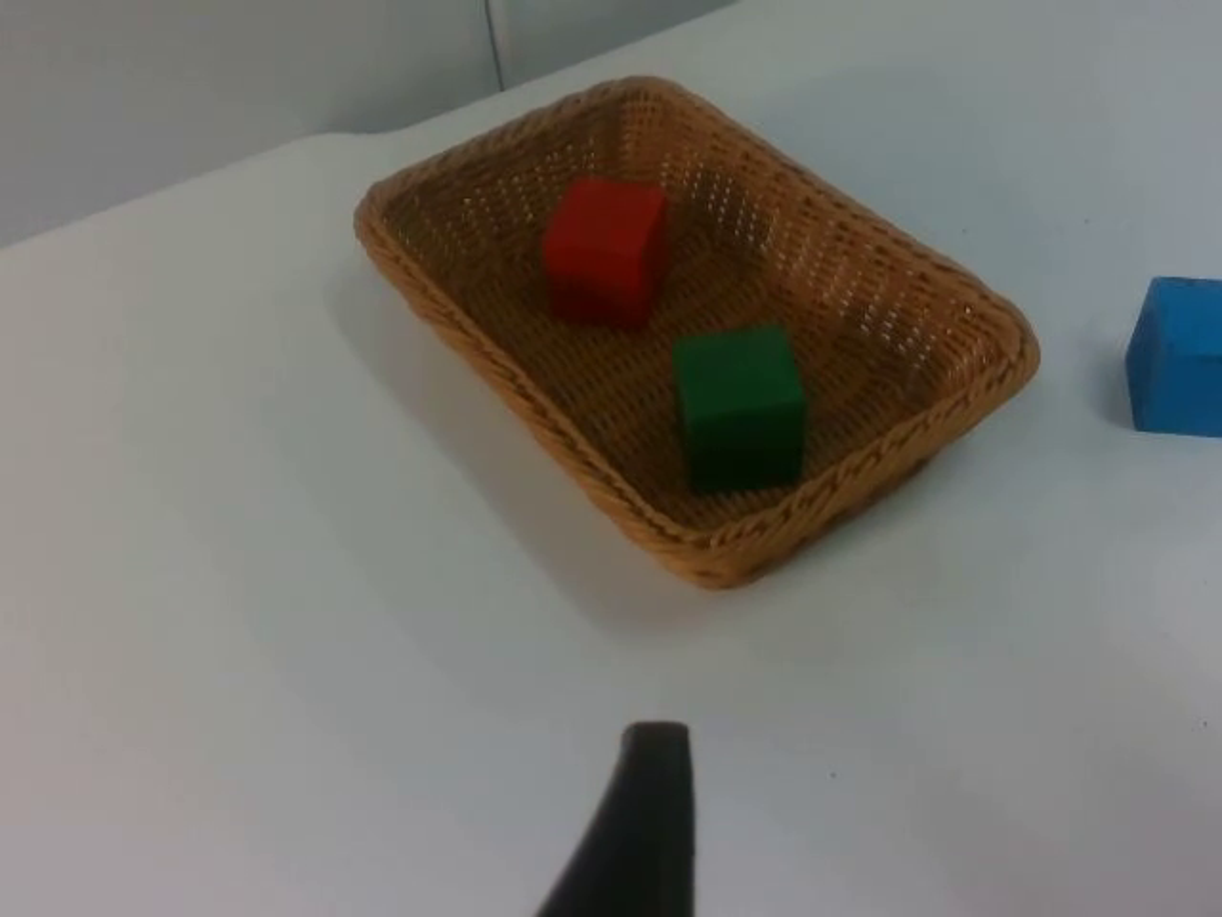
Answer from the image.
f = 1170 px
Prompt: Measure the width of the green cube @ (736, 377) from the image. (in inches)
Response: About 2.0 in.

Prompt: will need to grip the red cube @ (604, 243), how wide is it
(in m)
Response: About 0.059 m.

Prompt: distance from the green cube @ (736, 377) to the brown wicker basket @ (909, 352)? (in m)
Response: About 0.098 m.

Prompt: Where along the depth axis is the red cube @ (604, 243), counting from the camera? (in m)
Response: About 0.543 m.

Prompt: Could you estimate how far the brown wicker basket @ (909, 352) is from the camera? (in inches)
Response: About 20.9 in.

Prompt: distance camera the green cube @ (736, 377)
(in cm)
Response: About 48.0 cm.

